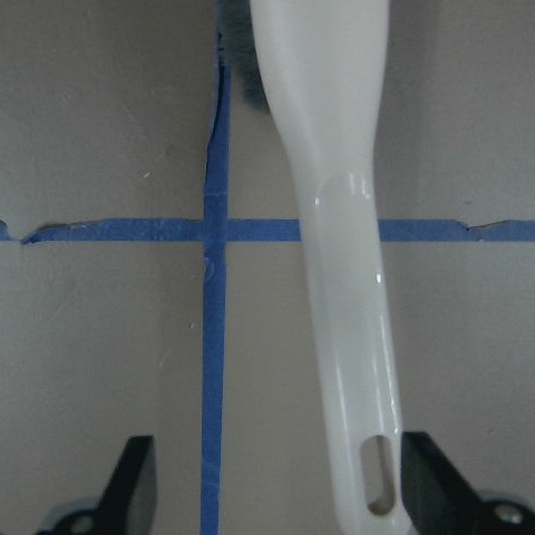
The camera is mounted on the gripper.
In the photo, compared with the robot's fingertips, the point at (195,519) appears lower.
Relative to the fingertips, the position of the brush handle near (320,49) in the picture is higher.
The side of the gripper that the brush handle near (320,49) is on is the right.
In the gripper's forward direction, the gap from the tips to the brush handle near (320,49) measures 3.2 centimeters.
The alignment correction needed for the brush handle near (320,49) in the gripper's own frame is 1.6 centimeters to the right and 13.1 centimeters up.
